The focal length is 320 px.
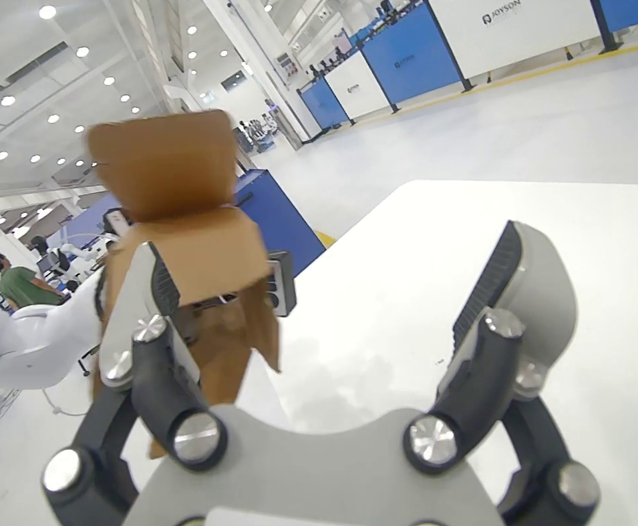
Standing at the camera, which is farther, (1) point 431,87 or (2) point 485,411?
(1) point 431,87

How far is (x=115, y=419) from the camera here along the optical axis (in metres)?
0.077

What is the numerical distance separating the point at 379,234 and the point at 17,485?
3.531m

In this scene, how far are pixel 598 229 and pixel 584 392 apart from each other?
0.248 meters

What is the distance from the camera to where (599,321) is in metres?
0.353

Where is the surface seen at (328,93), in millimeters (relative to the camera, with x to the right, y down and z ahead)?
(222, -2972, 5310)

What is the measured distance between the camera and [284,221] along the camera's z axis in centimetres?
168.5

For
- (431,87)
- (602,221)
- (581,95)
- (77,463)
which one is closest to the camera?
(77,463)

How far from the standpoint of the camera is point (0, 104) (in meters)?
4.206

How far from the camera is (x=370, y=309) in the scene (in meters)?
0.584

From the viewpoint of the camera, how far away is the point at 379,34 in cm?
382.1

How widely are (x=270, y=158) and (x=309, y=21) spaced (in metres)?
2.719

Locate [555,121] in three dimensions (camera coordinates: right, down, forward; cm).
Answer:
(157.4, -92.8, 200.1)

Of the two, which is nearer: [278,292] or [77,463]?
[77,463]

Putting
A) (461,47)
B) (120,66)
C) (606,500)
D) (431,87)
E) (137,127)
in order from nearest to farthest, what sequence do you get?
1. (137,127)
2. (606,500)
3. (461,47)
4. (431,87)
5. (120,66)

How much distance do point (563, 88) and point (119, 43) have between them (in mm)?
6676

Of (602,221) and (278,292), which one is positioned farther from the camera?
(602,221)

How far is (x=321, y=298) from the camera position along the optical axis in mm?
696

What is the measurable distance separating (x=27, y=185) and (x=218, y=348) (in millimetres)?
8121

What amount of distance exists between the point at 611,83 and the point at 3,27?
21.045 ft

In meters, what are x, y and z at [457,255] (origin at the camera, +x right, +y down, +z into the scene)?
(0.244, -0.013, 0.560)

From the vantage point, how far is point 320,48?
5.506 m

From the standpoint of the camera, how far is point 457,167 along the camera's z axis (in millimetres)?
2283
